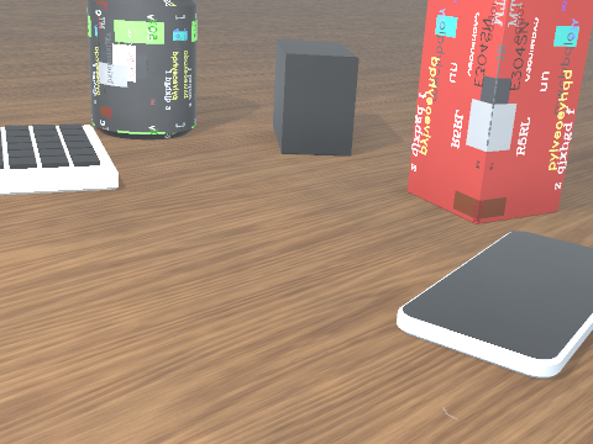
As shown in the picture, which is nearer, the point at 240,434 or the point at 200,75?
the point at 240,434

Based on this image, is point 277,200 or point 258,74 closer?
point 277,200

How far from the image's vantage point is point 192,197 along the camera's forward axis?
481 millimetres

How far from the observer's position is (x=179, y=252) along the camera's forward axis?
394 mm

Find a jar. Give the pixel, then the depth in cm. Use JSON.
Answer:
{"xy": [142, 54], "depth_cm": 59.1}

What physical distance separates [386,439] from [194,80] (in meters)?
0.446

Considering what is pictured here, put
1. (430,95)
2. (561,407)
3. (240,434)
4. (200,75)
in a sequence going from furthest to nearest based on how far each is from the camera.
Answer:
(200,75), (430,95), (561,407), (240,434)

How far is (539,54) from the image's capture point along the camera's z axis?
0.441 m

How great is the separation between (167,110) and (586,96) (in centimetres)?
60.9

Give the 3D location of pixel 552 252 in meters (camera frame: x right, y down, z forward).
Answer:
(0.137, 0.016, 0.399)

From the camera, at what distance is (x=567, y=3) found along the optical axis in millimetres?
439

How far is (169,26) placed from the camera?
0.592 metres

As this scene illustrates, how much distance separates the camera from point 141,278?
1.182 feet

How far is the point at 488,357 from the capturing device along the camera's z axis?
0.297m

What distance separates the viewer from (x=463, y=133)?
1.514 ft

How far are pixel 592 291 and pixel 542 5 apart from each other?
176mm

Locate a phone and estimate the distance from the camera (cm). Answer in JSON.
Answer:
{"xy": [520, 302], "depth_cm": 33.6}

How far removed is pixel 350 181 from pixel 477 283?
19.6cm

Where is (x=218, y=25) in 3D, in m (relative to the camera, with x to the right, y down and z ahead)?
(-0.165, -0.415, 1.608)
